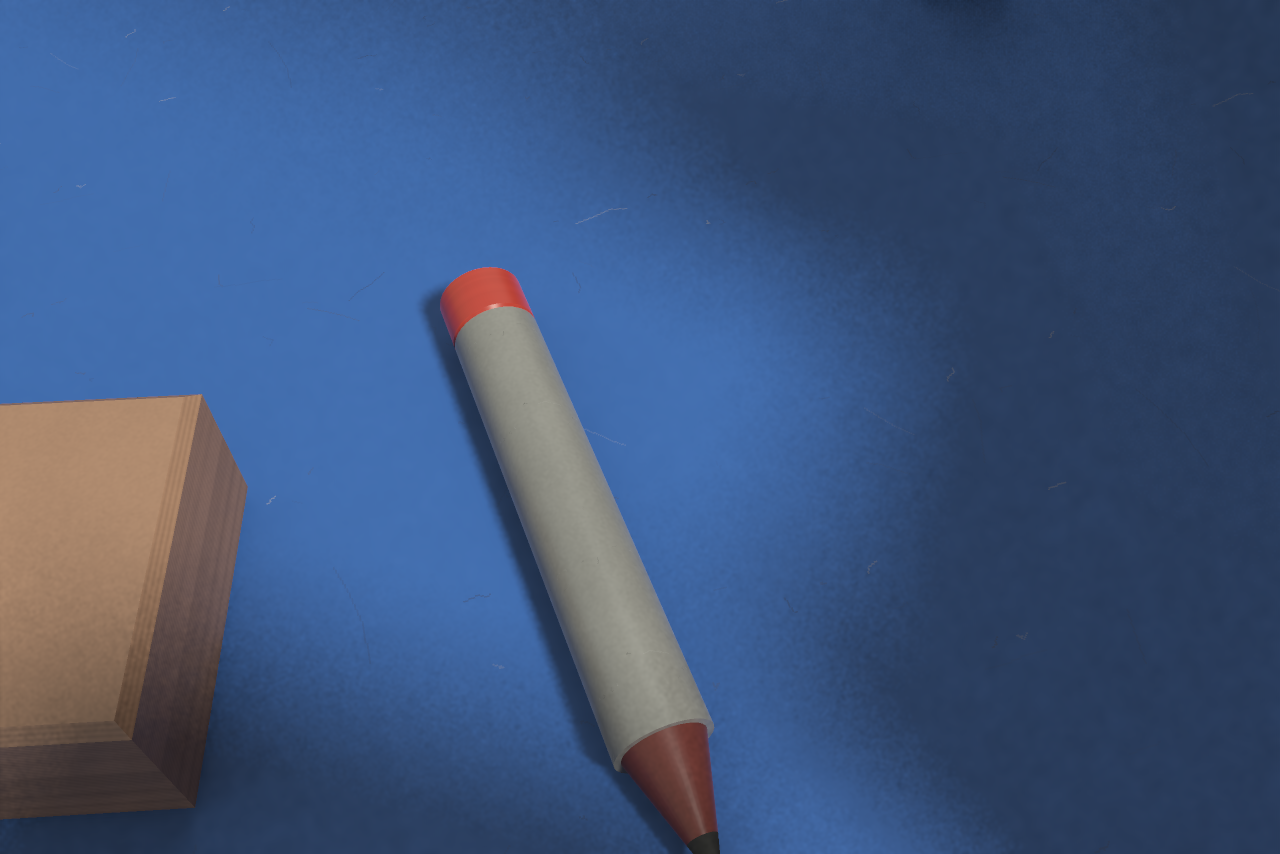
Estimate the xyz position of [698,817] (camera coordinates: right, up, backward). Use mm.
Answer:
(8, -56, -166)

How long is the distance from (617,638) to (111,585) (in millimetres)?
73

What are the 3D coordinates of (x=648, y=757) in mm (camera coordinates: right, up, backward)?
(1, -48, -170)

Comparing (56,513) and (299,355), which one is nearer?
(56,513)

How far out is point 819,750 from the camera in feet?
0.603

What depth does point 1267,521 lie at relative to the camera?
0.209m

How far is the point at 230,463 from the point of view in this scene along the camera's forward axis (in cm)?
20.2

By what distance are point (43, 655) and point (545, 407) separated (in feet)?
0.281

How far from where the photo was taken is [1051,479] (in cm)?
21.4

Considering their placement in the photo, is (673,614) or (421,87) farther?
(421,87)

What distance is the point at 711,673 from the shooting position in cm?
19.2

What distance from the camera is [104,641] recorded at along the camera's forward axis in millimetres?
161

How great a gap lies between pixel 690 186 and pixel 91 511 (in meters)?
0.143

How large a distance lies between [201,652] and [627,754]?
0.069 m

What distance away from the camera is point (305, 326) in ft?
0.775

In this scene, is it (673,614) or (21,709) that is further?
(673,614)

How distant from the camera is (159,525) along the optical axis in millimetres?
172
